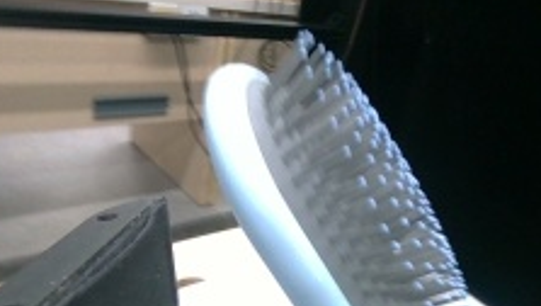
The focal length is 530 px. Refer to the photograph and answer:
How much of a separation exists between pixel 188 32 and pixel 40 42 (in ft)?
1.323

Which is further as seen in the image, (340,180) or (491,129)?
(491,129)

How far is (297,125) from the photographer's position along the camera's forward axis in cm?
14.0

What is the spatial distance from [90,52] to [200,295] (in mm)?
1095

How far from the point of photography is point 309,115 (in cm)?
14.1

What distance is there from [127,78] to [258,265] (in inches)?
43.25

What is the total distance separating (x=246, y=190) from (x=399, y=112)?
1507 mm

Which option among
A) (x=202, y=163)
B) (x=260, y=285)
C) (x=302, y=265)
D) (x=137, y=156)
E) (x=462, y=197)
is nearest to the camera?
(x=302, y=265)

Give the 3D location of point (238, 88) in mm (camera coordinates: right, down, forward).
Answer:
(-8, -17, 145)

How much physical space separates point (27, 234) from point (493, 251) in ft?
4.261

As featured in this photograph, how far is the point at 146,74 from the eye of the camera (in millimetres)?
1570

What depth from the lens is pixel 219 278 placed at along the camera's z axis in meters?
0.540

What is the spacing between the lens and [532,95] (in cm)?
119.4

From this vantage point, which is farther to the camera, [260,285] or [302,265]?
[260,285]

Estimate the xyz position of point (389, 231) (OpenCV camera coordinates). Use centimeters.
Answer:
(3.2, 2.1, 13.9)

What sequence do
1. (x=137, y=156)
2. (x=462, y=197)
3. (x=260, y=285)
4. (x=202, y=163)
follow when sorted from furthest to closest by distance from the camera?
(x=137, y=156) > (x=202, y=163) > (x=462, y=197) > (x=260, y=285)

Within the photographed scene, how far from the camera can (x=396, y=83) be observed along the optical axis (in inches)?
60.69

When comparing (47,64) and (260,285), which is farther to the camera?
(47,64)

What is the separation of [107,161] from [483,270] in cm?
140.4

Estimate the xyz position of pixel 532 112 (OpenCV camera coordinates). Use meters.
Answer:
(0.633, -0.100, 1.198)

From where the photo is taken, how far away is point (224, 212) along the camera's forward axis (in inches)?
73.94

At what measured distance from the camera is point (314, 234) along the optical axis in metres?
0.129

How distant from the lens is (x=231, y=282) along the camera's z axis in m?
0.533
